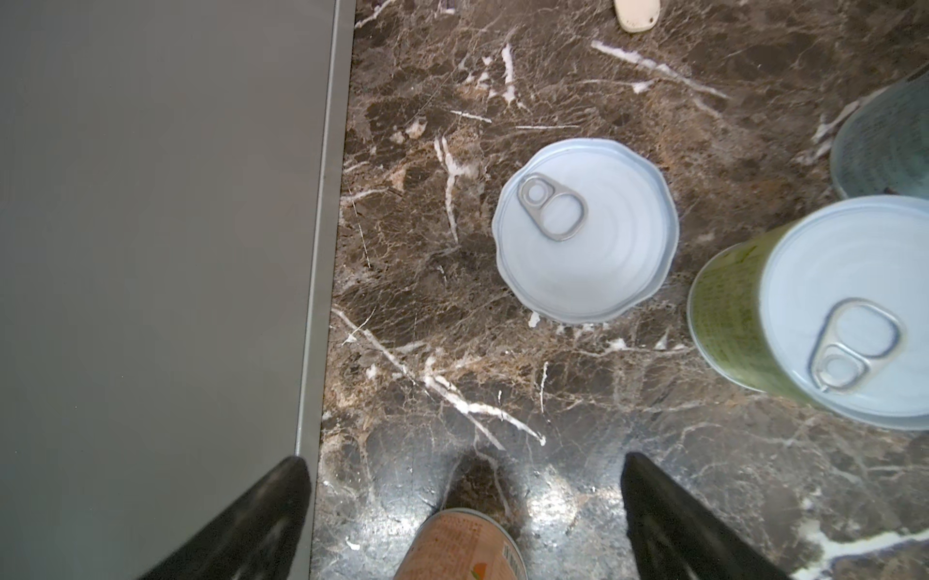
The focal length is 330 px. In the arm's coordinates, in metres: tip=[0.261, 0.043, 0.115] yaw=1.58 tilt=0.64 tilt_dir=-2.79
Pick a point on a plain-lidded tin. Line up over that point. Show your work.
Plain-lidded tin: at (586, 230)
Going straight down, the gripper lands at: (505, 398)
Error right in the picture ≈ 0.045 m
Error up in the picture ≈ 0.078 m
Picture right, in the arm's axes = (cos(yaw), sin(yaw)) = (cos(1.58), sin(1.58)) = (-0.009, 1.000)
Picture up, in the arm's axes = (-sin(yaw), cos(yaw)) = (-1.000, -0.009)
Move = error right × picture right + error up × picture up = 0.045 × (-0.009, 1.000) + 0.078 × (-1.000, -0.009) = (-0.078, 0.044) m
New position = tip + move = (0.261, 0.043) + (-0.078, 0.044) = (0.183, 0.087) m
Distance to move = √((-0.078)² + 0.044²) = 0.090 m
Lined up already (within 0.02 m)? 0.090 ≥ 0.02, so no
